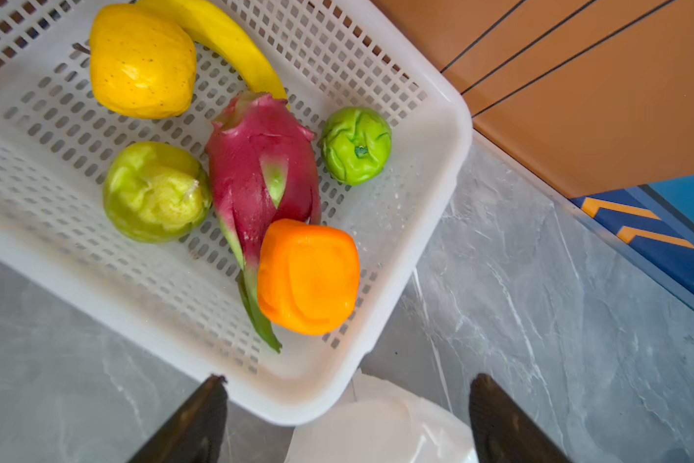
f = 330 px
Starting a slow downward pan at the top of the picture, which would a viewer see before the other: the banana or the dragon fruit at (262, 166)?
the banana

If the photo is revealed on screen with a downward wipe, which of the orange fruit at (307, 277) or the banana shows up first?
the banana

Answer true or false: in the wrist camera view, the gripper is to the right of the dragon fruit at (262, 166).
true

